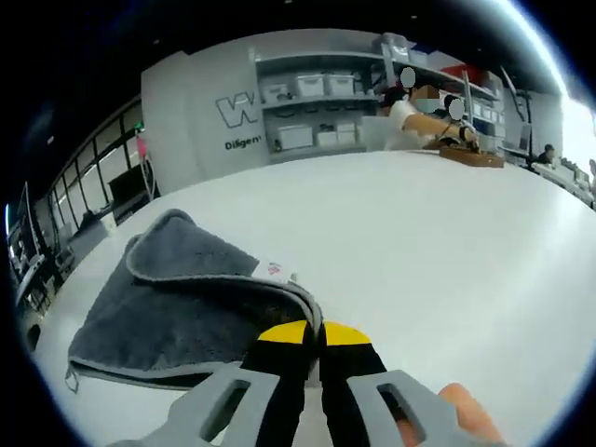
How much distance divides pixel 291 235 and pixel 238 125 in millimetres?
2548

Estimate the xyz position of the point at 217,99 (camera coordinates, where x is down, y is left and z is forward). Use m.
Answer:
(-1.763, 1.214, 1.953)

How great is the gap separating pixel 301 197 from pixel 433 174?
428 mm

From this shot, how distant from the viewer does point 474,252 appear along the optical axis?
0.610 feet

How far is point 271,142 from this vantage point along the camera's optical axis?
2.231m

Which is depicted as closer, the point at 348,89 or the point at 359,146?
the point at 348,89

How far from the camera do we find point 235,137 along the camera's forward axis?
227.1cm

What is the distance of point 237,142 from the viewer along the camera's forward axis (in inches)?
91.13

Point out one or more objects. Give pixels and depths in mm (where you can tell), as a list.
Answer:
- towel (186, 298): 163 mm
- small white label (275, 270)

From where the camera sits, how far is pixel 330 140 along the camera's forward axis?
2185 mm

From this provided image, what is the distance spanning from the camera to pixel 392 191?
1.344 feet

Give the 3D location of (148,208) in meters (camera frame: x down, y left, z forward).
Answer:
(-0.122, 0.809, 0.741)

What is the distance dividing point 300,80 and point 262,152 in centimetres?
114.5

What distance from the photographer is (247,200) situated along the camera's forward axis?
0.487 m

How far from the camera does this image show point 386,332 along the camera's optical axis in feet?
0.436

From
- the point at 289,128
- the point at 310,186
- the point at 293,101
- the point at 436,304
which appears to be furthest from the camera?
the point at 289,128

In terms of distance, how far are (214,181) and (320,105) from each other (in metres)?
2.080

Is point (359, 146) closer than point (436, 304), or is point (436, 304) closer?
point (436, 304)
